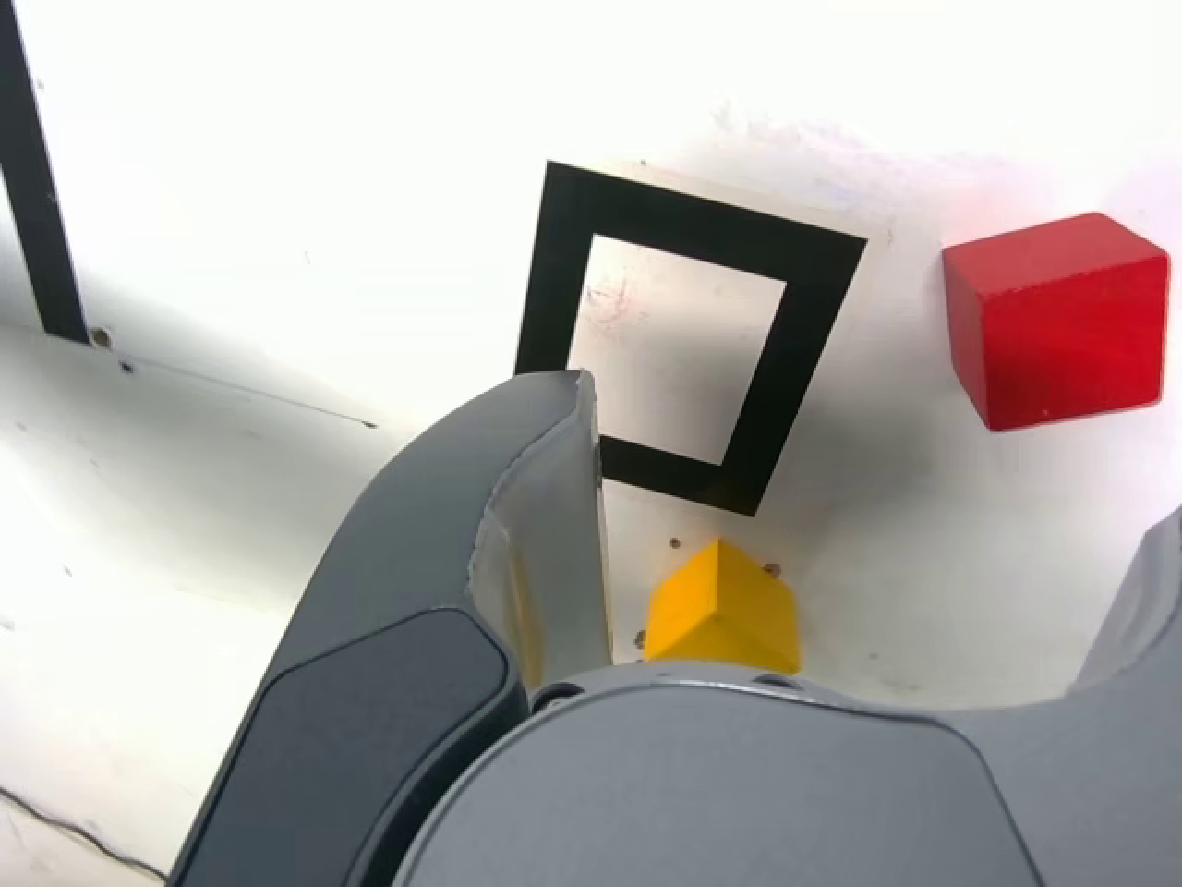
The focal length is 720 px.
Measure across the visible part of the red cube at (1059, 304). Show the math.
Physical size: about 5.3 cm
Edges: (1045, 223), (1079, 414)
Apparent size = sqrt((1079 - 1045)^2 + (414 - 223)^2) = 194 px
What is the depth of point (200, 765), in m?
0.43
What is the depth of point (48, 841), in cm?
52.5
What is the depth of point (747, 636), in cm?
24.4
